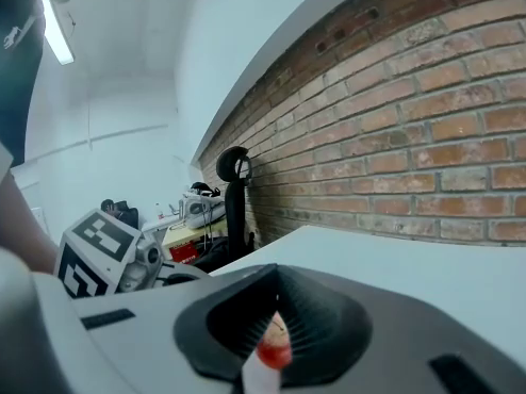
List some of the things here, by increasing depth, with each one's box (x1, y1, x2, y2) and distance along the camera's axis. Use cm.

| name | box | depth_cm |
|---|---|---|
| black office chair | [192, 147, 254, 273] | 73.9 |
| red box | [169, 242, 198, 264] | 165.4 |

